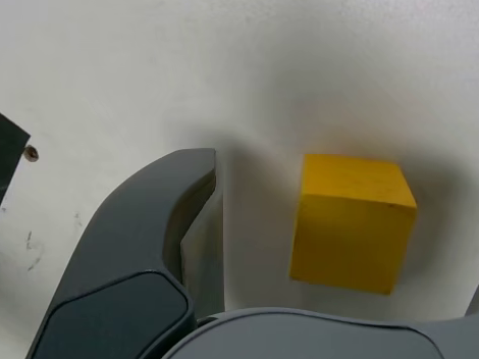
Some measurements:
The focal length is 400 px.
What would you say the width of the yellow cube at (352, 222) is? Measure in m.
0.039
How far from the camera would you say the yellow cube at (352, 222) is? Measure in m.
0.138
